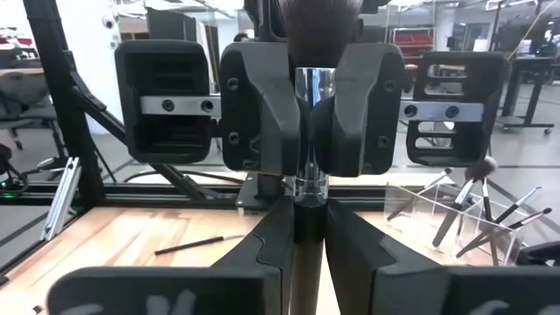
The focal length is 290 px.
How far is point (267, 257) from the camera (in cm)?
6.3
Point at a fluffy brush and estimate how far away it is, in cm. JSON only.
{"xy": [319, 20], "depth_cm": 9.3}
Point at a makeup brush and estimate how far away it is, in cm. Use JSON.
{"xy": [483, 171], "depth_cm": 40.2}
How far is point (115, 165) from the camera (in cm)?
290.7
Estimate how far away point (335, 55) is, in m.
0.097
